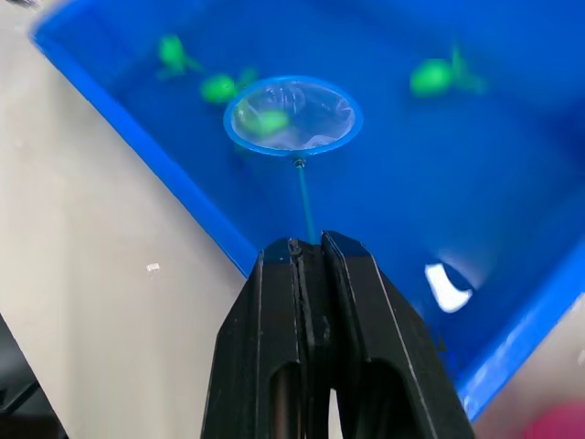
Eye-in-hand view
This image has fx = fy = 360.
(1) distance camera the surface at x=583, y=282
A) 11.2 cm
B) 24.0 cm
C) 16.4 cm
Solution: A
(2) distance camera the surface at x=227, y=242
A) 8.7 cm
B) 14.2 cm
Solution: B
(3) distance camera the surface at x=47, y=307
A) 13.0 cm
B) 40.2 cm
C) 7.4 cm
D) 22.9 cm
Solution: D
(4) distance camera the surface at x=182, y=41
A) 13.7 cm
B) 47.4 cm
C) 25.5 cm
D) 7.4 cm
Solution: C
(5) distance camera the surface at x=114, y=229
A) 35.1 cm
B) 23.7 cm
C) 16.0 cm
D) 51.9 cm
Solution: B
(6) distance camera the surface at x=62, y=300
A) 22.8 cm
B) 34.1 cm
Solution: A
